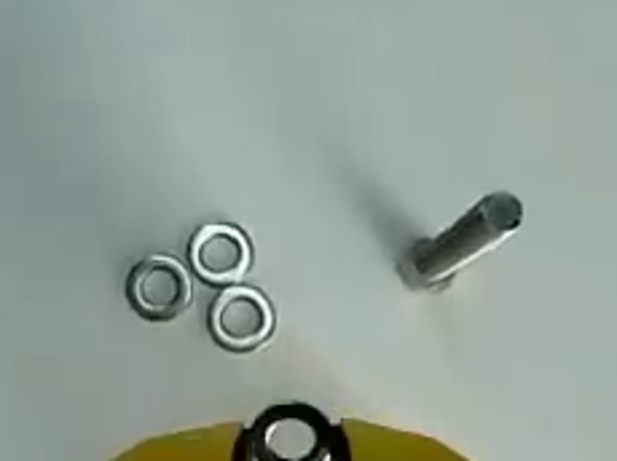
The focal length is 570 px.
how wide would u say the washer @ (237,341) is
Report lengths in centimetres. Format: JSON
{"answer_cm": 2.0}
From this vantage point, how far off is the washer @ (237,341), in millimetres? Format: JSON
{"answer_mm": 161}
